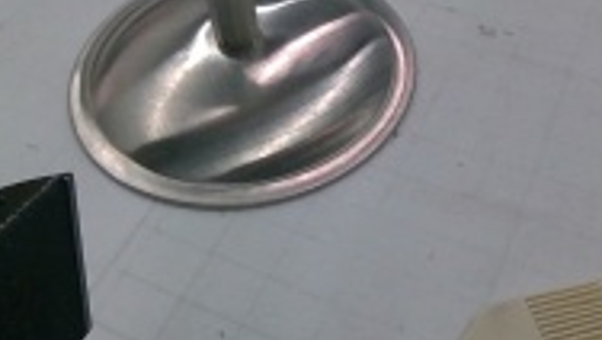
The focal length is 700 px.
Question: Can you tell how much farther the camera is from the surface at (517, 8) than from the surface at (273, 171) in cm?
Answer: Roughly 5.4 centimetres

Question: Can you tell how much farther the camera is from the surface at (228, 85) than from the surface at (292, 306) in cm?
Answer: Roughly 5.9 centimetres

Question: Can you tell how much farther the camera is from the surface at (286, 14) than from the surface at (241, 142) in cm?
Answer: Roughly 4.4 centimetres

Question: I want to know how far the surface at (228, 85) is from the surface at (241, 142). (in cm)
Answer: Roughly 3.2 centimetres

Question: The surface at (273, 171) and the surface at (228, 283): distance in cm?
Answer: Roughly 4.7 centimetres

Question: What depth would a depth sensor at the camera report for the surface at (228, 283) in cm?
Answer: Roughly 23.8 centimetres

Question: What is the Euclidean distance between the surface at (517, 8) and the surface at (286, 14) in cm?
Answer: Roughly 10.6 centimetres

